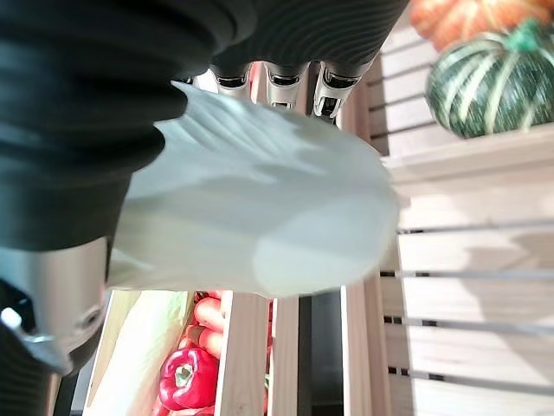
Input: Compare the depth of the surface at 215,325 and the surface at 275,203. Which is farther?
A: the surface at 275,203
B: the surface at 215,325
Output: B: the surface at 215,325
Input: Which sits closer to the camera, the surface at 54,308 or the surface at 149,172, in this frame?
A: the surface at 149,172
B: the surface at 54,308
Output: B: the surface at 54,308
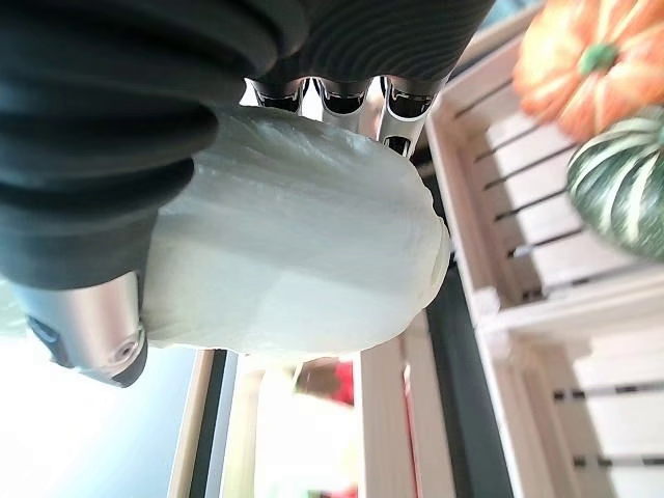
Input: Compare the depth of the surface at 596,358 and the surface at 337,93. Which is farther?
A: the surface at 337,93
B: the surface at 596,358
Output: B: the surface at 596,358
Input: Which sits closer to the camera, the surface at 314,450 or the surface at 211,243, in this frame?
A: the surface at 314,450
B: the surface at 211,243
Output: B: the surface at 211,243
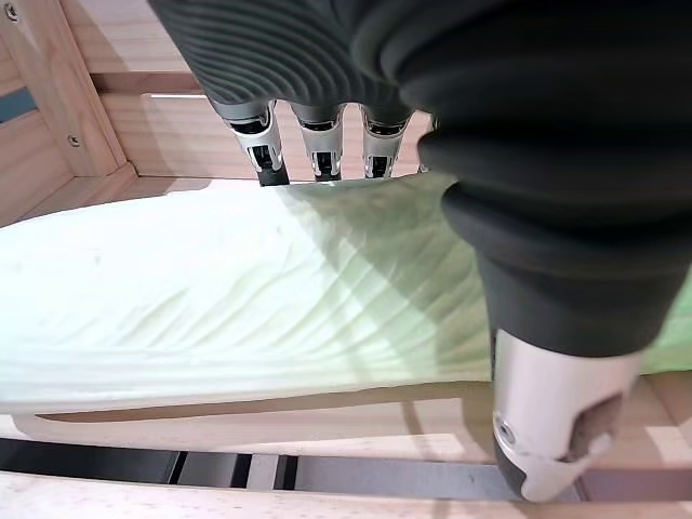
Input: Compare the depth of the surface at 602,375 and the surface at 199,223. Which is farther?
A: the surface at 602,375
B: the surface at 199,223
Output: B: the surface at 199,223
